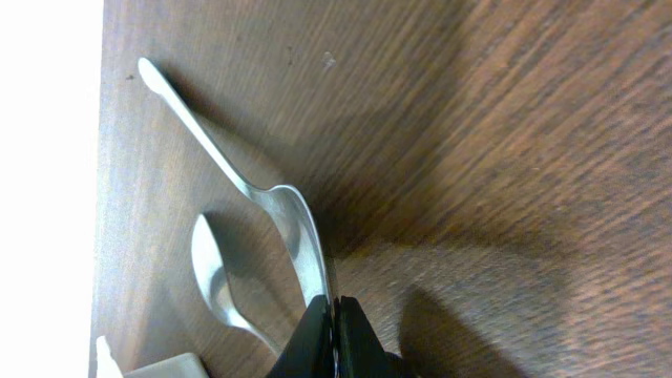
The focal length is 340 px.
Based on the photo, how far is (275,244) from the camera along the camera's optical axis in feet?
0.475

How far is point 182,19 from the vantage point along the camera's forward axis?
0.525 feet

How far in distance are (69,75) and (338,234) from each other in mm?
253

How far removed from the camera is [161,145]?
0.206m

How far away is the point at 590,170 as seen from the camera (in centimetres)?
6.7

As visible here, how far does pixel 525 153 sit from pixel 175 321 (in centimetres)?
26.3

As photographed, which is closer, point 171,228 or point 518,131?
point 518,131

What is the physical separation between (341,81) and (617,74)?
66 millimetres

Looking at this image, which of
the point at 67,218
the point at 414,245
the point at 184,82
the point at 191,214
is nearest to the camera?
the point at 414,245

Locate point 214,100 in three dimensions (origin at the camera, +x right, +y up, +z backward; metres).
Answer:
(-0.054, 0.040, -0.155)

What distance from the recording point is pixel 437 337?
0.100m

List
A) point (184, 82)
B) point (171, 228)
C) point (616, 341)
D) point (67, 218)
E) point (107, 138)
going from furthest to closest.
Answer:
point (67, 218)
point (107, 138)
point (171, 228)
point (184, 82)
point (616, 341)

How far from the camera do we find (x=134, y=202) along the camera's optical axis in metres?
0.262

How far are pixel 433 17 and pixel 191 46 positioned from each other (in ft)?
0.399

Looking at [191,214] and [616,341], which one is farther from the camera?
[191,214]

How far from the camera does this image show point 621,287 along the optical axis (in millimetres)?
68

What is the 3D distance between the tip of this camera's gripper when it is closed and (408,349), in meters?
0.032

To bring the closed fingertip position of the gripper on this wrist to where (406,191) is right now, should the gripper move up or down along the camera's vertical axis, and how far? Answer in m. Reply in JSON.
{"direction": "up", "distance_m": 0.034}

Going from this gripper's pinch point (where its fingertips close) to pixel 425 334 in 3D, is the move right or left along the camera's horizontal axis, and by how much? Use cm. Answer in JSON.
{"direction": "right", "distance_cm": 2.8}

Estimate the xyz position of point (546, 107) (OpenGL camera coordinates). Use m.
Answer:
(0.044, 0.017, -0.070)

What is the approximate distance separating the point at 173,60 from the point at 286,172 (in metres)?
0.097

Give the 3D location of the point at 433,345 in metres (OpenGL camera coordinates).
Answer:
(0.030, -0.047, -0.101)

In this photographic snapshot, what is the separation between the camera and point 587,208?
0.069 m

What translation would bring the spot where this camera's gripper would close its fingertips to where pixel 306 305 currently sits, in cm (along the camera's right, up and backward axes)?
(-1.1, -1.3, -4.5)

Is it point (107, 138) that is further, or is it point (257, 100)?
point (107, 138)

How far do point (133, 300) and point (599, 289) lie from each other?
1.195 ft

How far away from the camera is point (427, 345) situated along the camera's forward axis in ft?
0.336
